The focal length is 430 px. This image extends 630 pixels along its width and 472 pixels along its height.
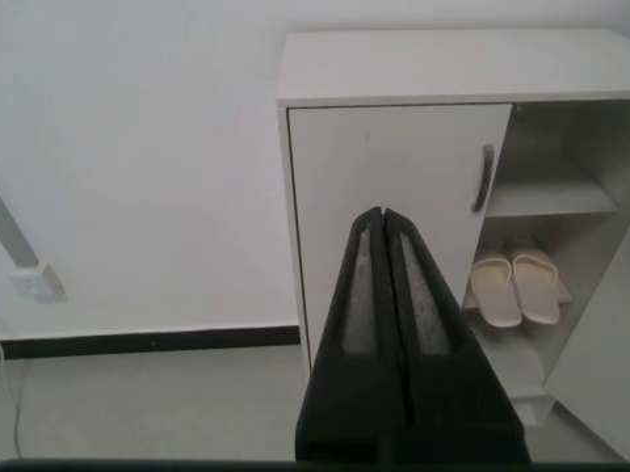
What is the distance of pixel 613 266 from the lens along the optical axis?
2.006 ft

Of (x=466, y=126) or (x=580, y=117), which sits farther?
(x=580, y=117)

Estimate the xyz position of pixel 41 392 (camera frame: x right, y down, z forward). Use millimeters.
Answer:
(-643, 371, 1053)

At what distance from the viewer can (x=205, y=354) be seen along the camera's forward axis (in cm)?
110.9

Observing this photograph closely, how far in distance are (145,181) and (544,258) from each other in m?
0.754

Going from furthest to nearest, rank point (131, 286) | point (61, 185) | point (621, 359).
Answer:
point (131, 286), point (61, 185), point (621, 359)

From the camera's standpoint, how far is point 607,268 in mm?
642

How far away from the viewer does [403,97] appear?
431mm

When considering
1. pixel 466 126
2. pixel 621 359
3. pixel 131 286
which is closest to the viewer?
pixel 466 126

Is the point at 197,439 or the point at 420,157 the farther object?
the point at 197,439

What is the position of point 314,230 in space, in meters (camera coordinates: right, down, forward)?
(0.000, -0.007, 0.531)

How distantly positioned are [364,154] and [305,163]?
6.5 cm

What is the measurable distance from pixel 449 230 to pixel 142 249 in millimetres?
647

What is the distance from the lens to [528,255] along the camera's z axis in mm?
785

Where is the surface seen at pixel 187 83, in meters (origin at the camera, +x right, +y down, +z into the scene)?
(-0.201, -0.242, 0.700)

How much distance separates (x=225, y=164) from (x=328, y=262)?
1.086ft

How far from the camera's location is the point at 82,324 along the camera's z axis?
3.469 feet

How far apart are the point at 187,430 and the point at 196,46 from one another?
0.785 metres

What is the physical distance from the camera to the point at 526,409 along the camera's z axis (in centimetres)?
90.7

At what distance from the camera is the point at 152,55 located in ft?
2.210

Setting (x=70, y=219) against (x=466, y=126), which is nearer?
(x=466, y=126)

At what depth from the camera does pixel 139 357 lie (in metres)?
1.111

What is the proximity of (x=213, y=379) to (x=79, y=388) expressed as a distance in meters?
0.314
